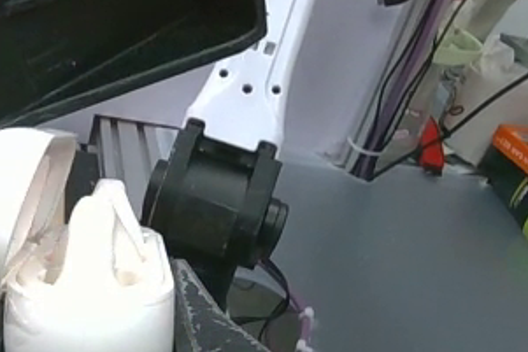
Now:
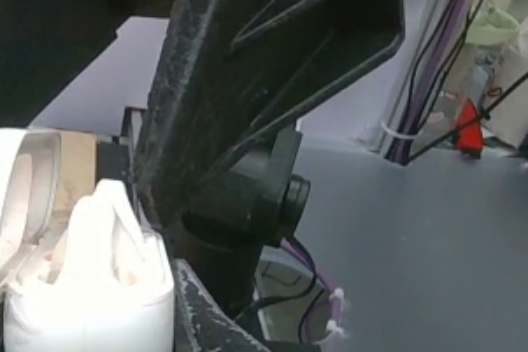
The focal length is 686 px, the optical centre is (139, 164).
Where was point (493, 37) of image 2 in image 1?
[457, 58]
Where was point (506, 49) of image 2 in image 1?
[468, 69]
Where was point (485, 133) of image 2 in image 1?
[446, 151]
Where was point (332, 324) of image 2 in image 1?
[301, 344]
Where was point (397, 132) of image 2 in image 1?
[363, 148]
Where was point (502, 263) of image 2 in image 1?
[463, 282]
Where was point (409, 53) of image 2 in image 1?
[377, 71]
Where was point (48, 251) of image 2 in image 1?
moved
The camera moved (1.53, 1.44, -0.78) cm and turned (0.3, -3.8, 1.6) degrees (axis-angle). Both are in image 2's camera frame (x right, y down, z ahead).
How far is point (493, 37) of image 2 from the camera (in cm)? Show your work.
Match in image 1: (457, 58)
Lens distortion: small
With the camera's turn undone = (457, 58) rotated by (-0.3, 3.8, -1.6) degrees = (511, 48)
Parallax in x = 511 - 493 = 18 px
Pixels from centre = 511 - 139 = 372 px
Depth = (focal length * move right - pixels from centre * move ahead) / parallax = (686 * 1.53 - 372 * (-0.78)) / 18 = (1049.58 - (-290.16)) / 18 = 1339.74 / 18 = 74.4 cm
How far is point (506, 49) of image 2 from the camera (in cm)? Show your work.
Match in image 1: (468, 69)
Lens distortion: small
With the camera's turn undone = (468, 69) rotated by (-0.3, 3.8, -1.6) degrees = (523, 59)
Parallax in x = 523 - 506 = 17 px
Pixels from centre = 523 - 139 = 384 px
Depth = (focal length * move right - pixels from centre * move ahead) / parallax = (686 * 1.53 - 384 * (-0.78)) / 17 = (1049.58 - (-299.52)) / 17 = 1349.1 / 17 = 79.4 cm
